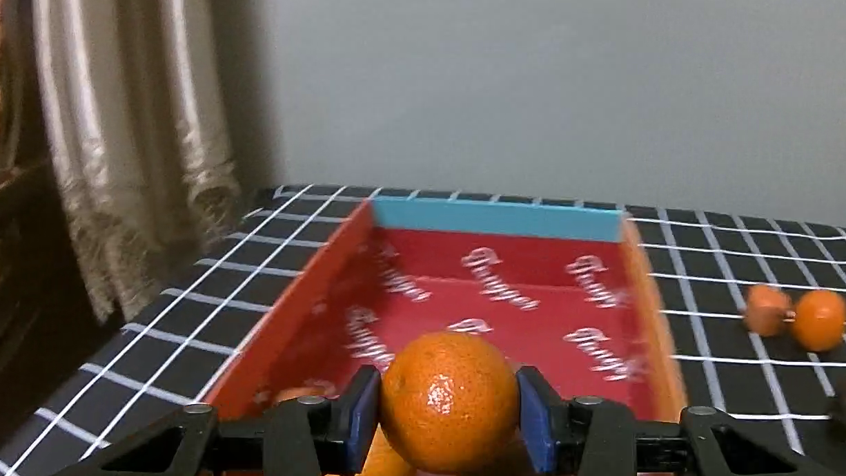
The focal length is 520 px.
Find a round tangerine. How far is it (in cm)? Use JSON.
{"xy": [448, 388], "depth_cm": 12.4}
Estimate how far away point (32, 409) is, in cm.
48.0
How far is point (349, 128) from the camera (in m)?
0.547
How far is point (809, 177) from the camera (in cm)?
42.9
